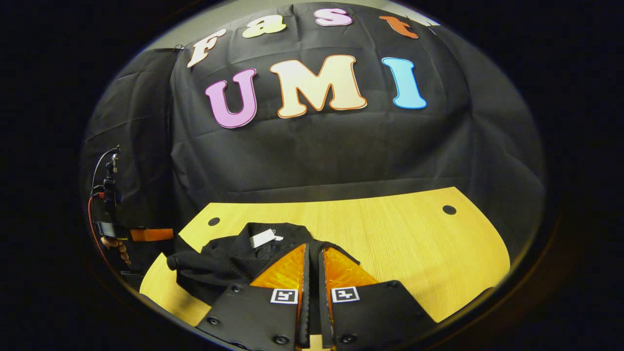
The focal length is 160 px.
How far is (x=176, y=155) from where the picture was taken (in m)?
0.687

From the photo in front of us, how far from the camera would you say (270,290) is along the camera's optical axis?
6.6 cm

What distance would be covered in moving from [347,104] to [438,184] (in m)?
0.648

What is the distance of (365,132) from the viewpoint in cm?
58.7

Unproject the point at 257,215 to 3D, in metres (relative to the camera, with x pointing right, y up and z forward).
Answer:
(-0.182, -0.100, 0.550)

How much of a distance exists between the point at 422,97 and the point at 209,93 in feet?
3.222

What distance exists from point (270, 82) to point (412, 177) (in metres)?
0.805

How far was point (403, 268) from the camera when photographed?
0.256 m

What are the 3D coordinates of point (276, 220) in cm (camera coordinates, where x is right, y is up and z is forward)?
(-10.4, -10.9, 50.9)

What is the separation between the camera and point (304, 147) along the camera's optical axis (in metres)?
0.658

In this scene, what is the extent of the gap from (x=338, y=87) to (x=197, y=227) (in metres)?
0.836

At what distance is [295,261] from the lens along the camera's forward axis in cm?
11.0

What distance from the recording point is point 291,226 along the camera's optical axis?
43.7cm

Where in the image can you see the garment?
(229, 258)

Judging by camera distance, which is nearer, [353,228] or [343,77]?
[353,228]

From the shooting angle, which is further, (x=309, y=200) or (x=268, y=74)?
(x=309, y=200)

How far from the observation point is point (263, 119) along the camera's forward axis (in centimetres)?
60.8
